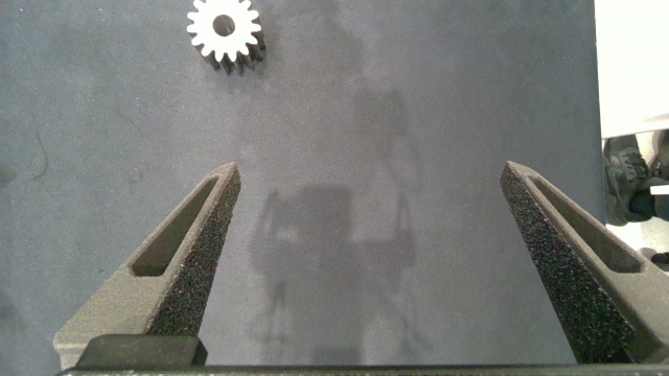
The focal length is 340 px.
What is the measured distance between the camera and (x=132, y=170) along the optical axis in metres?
0.257

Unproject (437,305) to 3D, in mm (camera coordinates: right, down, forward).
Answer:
(82, 98, 282)

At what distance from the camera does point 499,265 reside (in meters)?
0.288

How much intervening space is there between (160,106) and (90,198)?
0.087 metres

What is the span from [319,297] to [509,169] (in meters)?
0.194

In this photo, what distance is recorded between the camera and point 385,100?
0.912 feet

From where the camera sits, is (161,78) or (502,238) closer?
(161,78)

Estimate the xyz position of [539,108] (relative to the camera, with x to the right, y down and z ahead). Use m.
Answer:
(0.174, -0.070, 0.292)

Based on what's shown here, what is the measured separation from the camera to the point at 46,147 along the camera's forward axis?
25.0 cm

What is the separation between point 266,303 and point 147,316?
21.1cm

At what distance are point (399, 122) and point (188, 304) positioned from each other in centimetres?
22.9

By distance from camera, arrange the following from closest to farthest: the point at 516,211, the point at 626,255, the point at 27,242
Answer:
the point at 626,255
the point at 516,211
the point at 27,242

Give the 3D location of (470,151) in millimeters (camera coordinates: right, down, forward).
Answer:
(111, -31, 286)

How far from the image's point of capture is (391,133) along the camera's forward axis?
0.279 metres

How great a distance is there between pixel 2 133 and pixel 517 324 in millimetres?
431

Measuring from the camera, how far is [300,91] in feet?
0.888

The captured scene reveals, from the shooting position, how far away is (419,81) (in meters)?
0.281

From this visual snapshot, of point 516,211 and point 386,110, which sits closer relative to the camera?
point 516,211

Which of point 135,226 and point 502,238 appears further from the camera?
point 502,238

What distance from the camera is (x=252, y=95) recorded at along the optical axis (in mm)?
267

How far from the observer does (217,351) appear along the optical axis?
263 millimetres

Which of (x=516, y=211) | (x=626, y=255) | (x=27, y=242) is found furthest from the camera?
(x=27, y=242)

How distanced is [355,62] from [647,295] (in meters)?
0.245
